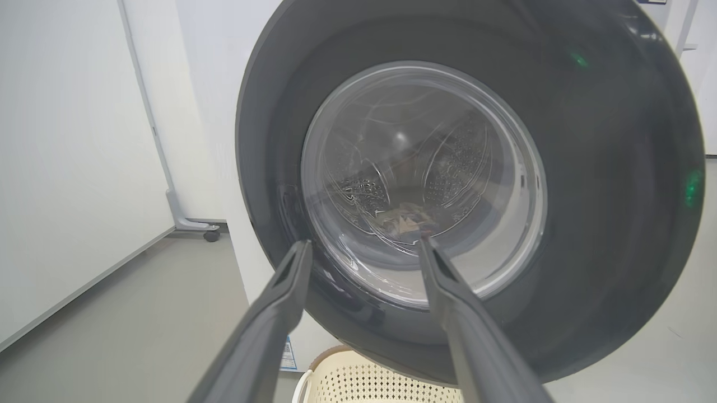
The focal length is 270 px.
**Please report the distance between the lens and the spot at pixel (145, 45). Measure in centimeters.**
Its depth is about 84.1 centimetres.

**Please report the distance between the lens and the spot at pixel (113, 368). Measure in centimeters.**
Its depth is about 52.8 centimetres.

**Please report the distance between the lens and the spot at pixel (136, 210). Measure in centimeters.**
Its depth is about 95.8 centimetres.

